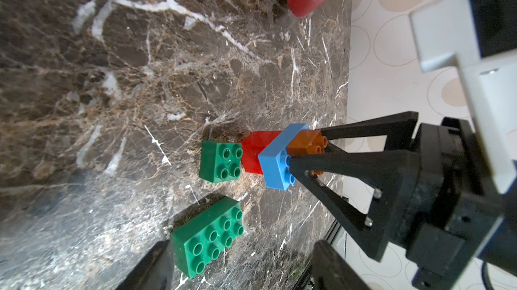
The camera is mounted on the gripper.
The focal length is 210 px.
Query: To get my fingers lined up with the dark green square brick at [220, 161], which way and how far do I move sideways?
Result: 0.7 in to the left
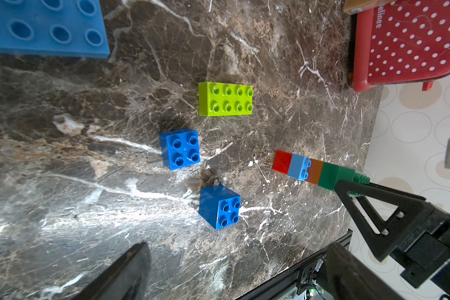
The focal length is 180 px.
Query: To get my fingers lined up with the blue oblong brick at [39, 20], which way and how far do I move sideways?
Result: 4.4 in to the left
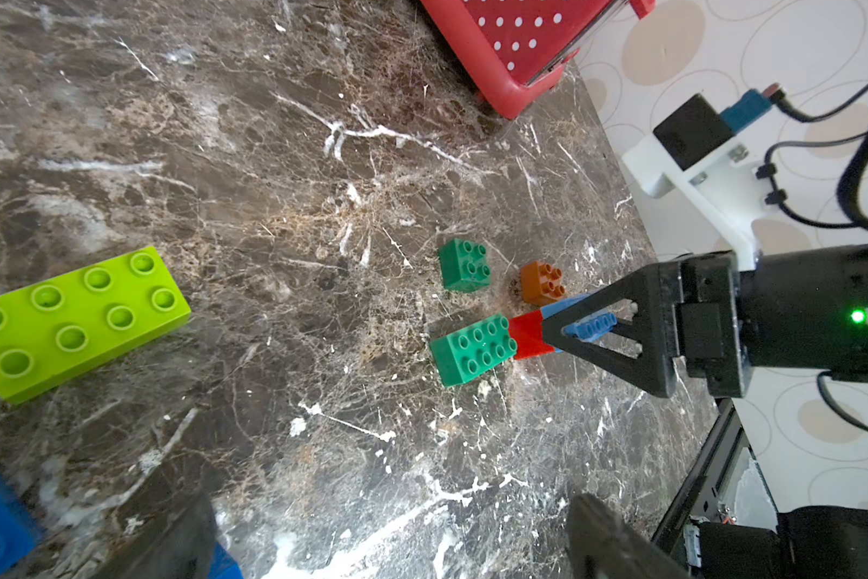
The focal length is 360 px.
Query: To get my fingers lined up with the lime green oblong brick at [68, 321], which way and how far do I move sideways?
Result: 4.6 in to the left
